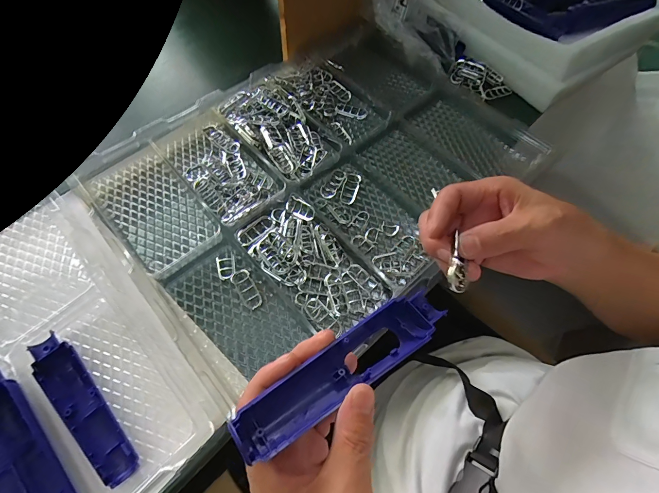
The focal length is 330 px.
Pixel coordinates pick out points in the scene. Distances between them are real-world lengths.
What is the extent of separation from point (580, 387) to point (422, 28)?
0.60m

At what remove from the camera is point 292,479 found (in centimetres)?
19.4

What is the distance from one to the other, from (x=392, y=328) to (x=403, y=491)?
0.589 ft

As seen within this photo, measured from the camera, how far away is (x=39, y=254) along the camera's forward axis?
40.5cm

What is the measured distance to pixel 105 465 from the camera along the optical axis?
305 mm

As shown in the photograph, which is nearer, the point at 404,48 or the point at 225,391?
the point at 225,391

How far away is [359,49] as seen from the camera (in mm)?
601

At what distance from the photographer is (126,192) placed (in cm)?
45.6

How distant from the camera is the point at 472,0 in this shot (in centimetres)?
59.7

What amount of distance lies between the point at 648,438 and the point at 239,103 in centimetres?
58.4

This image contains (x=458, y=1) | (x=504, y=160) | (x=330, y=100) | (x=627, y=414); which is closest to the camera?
(x=627, y=414)

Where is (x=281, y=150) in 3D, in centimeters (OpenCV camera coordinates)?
(-7.1, -14.1, 47.8)

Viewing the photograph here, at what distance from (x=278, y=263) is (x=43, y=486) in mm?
301

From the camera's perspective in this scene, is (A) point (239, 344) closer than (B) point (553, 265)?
No

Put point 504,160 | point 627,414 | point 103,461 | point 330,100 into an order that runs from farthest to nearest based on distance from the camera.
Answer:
point 330,100 → point 504,160 → point 103,461 → point 627,414

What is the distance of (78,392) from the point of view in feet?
1.12

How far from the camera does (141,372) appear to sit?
354 mm

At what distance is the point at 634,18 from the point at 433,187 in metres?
0.41

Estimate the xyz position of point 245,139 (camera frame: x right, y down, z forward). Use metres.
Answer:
(-0.124, -0.158, 0.483)

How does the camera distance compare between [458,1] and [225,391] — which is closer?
[225,391]

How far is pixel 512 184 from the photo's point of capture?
0.840ft

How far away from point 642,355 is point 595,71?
1.632 feet

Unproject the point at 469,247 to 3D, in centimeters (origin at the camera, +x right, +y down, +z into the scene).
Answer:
(10.0, 0.1, 23.3)
